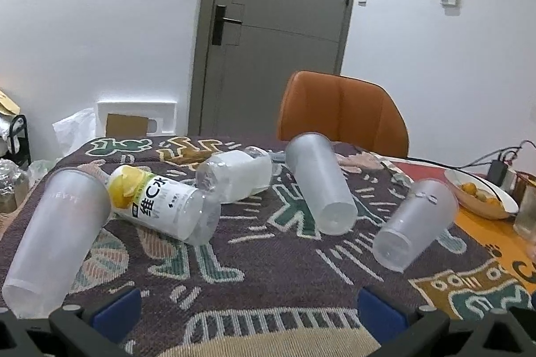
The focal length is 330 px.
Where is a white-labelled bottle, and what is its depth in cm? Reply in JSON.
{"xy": [168, 206], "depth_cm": 33.8}
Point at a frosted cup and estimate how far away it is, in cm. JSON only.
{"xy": [72, 210], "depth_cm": 28.5}
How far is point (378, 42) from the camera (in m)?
1.455
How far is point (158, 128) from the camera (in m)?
1.769
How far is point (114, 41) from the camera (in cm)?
148.9
